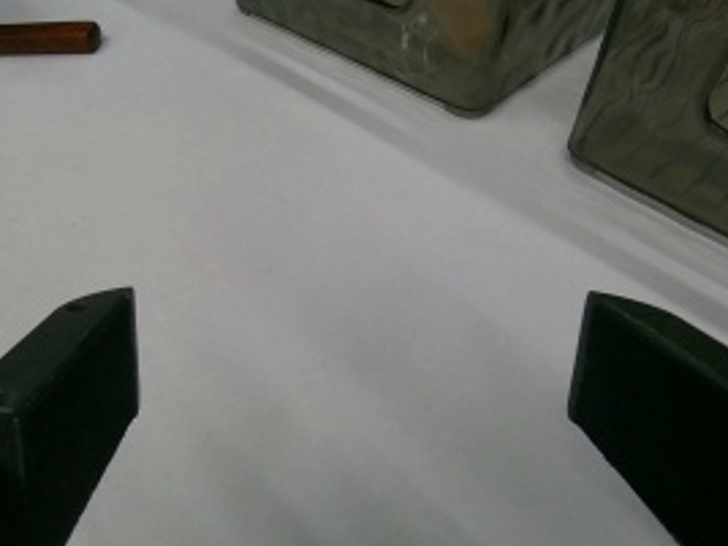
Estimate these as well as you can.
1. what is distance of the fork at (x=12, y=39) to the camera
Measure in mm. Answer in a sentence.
Along the camera's viewing axis, the fork at (x=12, y=39) is 263 mm out.
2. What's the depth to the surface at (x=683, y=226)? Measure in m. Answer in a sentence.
Relative to the camera, the surface at (x=683, y=226) sits at a depth of 0.19 m.
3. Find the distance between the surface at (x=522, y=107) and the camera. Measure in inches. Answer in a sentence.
The surface at (x=522, y=107) has a depth from the camera of 9 in.
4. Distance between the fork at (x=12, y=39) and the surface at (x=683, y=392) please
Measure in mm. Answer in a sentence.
The straight-line distance between the fork at (x=12, y=39) and the surface at (x=683, y=392) is 304 mm.
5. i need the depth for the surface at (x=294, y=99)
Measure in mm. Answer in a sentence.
From where the picture was taken, the surface at (x=294, y=99) is about 237 mm away.
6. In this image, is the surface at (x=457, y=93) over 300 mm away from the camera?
no
